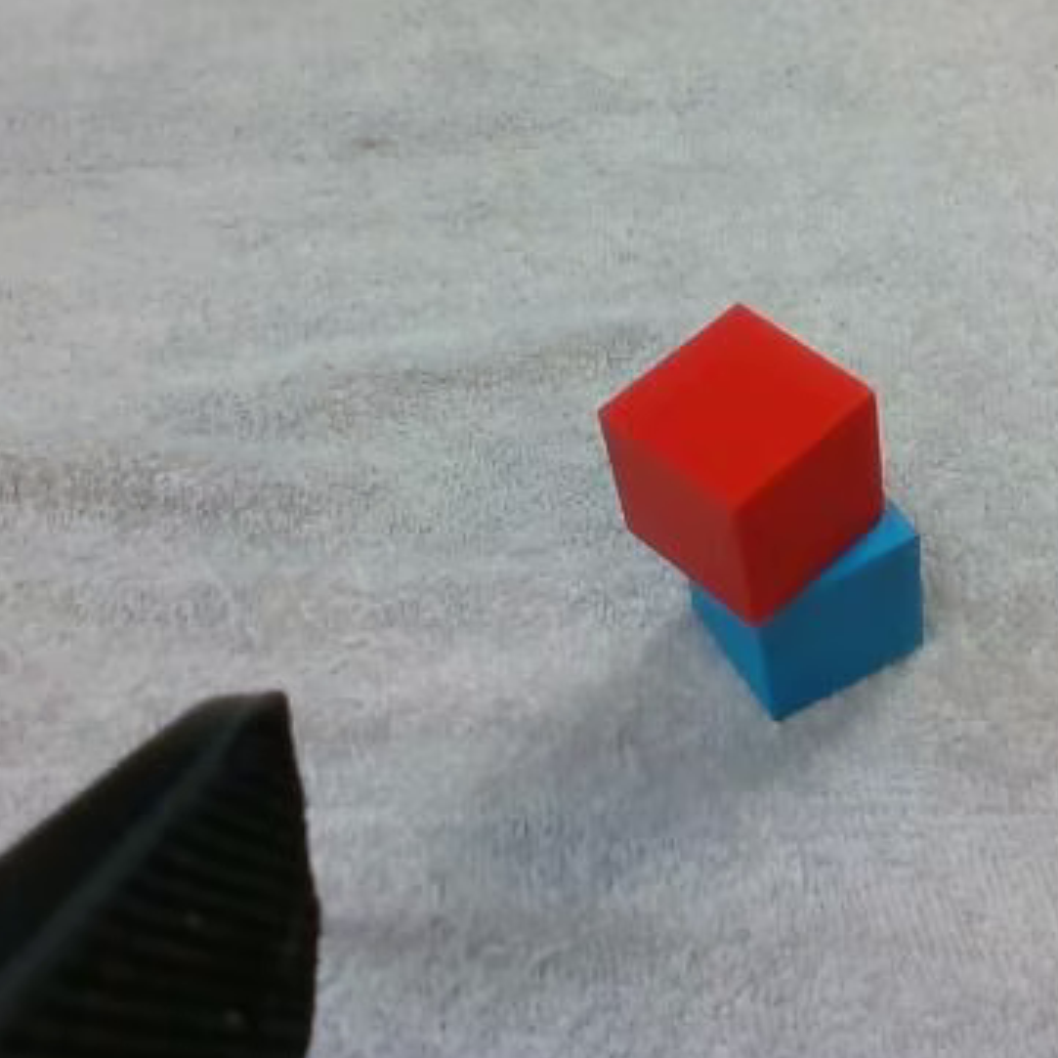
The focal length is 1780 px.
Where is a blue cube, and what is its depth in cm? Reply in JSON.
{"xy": [813, 622], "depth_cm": 35.8}
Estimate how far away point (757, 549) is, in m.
0.33
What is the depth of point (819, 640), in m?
0.36
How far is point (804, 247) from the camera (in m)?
0.48
